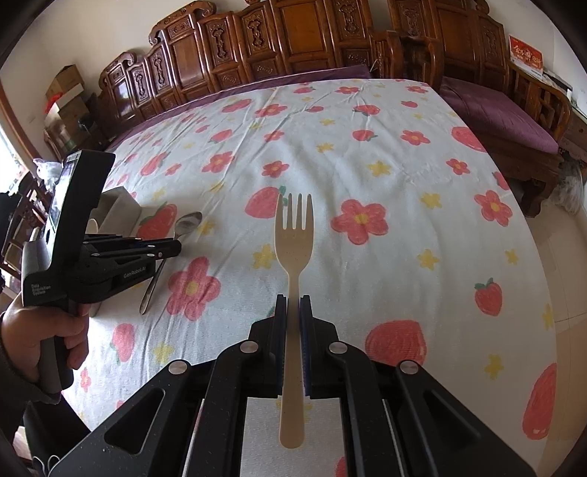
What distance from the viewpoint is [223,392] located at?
2.17 inches

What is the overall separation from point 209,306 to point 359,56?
1227mm

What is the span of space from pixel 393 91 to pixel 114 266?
56.5cm

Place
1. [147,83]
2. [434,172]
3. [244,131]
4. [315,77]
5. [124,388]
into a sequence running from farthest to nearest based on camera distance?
1. [147,83]
2. [315,77]
3. [244,131]
4. [434,172]
5. [124,388]

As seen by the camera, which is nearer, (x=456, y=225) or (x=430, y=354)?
(x=430, y=354)

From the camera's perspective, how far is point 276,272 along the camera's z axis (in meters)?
0.203

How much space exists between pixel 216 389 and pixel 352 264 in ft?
0.514

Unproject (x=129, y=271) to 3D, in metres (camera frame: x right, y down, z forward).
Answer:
(-0.120, 0.023, 0.136)

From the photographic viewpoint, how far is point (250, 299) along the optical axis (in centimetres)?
19.3

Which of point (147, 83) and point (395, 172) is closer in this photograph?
point (395, 172)

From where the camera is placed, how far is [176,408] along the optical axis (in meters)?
0.047

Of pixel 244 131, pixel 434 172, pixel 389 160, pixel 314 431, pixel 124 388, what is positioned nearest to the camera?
pixel 314 431

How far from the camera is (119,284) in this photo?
125 millimetres

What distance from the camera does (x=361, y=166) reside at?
261mm

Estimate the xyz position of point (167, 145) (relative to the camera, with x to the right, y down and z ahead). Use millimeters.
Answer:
(-304, -229, 461)

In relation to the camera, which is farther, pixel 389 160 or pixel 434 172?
pixel 389 160

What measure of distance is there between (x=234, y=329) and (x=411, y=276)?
15.7 centimetres

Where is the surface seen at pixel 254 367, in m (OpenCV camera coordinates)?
(-0.014, 0.046, 0.072)

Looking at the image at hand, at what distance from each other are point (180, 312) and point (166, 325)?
0.022 m

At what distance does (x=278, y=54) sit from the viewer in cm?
90.2

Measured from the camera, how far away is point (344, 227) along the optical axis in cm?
21.5

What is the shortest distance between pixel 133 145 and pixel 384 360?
0.857 m

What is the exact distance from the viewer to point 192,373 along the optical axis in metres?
0.065
